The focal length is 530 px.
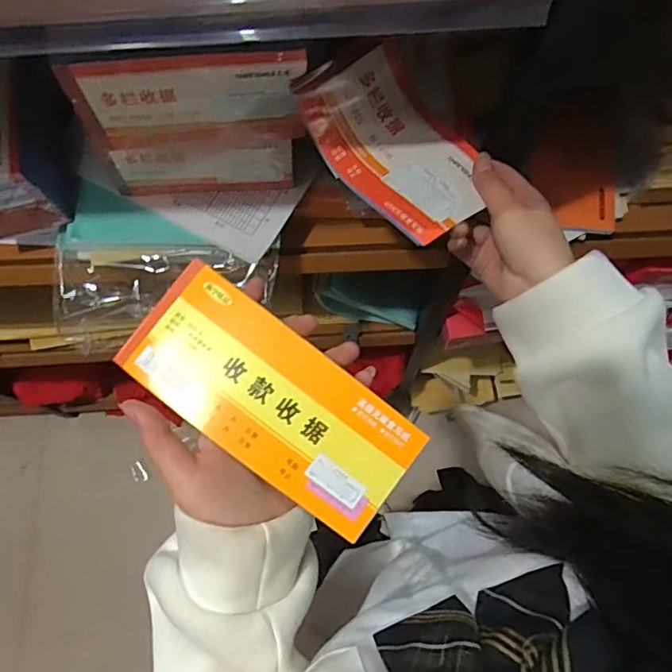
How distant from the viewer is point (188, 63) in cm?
38.0

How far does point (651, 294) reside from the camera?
1.137ft

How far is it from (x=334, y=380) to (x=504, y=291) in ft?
0.516

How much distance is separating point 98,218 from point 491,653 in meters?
0.506

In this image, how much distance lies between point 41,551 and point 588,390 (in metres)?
1.463

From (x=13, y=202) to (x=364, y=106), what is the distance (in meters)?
0.340

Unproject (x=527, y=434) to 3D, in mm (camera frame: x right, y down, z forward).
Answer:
(162, 83, 447)

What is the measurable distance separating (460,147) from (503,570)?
0.304 meters

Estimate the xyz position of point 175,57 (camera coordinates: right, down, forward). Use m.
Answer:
(-0.114, -0.198, 0.376)

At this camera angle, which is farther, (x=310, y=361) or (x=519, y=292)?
(x=519, y=292)

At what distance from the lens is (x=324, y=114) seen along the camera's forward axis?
0.411 meters

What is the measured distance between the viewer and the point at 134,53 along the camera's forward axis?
14.50 inches

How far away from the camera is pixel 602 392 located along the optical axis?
332 millimetres

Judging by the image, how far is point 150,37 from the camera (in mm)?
365

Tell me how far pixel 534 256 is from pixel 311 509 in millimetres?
220

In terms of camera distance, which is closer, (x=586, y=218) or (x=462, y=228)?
(x=462, y=228)

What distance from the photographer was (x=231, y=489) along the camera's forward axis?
28.9cm

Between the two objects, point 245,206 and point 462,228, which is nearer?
point 462,228

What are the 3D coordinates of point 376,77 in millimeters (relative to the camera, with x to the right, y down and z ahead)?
(32, -204, 418)

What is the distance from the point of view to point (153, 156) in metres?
0.481

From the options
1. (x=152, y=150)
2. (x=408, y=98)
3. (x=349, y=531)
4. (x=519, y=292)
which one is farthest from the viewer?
(x=152, y=150)

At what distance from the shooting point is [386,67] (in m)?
0.418

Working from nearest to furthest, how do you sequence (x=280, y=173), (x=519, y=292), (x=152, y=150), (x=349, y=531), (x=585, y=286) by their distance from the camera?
(x=349, y=531) < (x=585, y=286) < (x=519, y=292) < (x=152, y=150) < (x=280, y=173)
